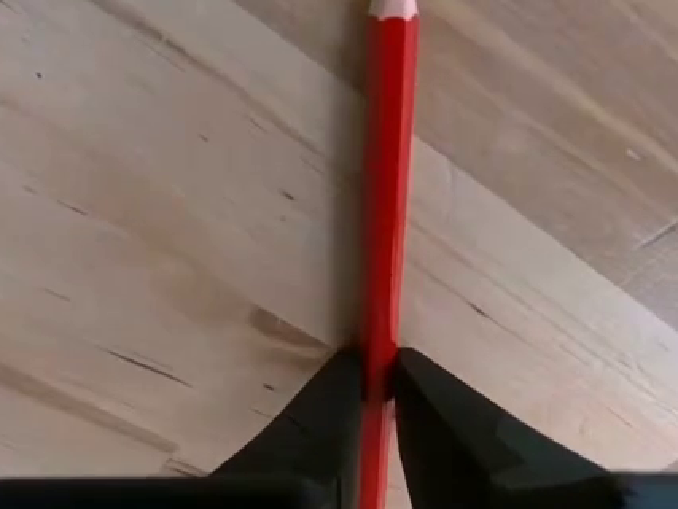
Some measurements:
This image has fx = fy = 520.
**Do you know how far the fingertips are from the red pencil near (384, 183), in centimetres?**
Around 4.2 cm, I'd say.

